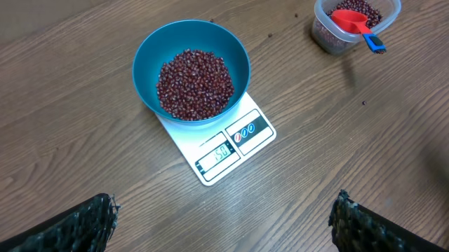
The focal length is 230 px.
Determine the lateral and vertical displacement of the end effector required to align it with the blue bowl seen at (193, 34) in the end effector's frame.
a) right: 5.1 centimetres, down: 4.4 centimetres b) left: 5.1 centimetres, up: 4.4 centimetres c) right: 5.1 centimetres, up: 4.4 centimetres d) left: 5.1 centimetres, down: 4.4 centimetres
b

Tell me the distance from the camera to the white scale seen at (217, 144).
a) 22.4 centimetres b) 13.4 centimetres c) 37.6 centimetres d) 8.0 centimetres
c

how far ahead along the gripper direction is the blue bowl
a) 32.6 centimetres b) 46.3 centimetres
a

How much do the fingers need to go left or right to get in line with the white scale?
Left: 1.2 centimetres

